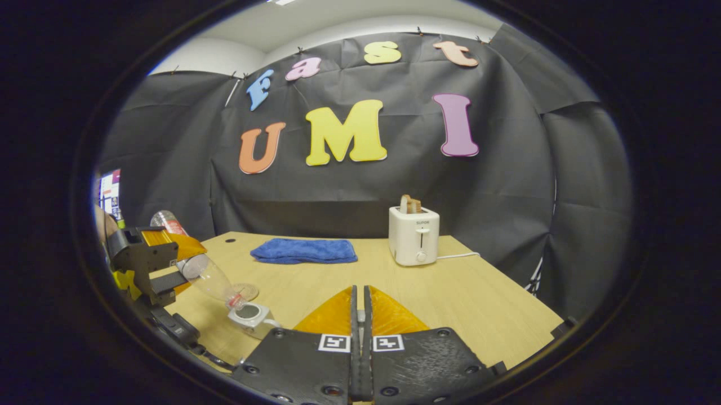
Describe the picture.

A gripper points toward a light wooden table with a white toaster, a folded blue cloth and a clear container on it, in front of a black backdrop with colorful letters.

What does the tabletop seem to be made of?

Light wood

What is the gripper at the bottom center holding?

Nothing visible

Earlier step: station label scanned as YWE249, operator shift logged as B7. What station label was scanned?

YWE249

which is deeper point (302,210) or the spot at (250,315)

Point (302,210).

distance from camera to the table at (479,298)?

288 mm.

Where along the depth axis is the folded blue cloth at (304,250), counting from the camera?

592 mm.

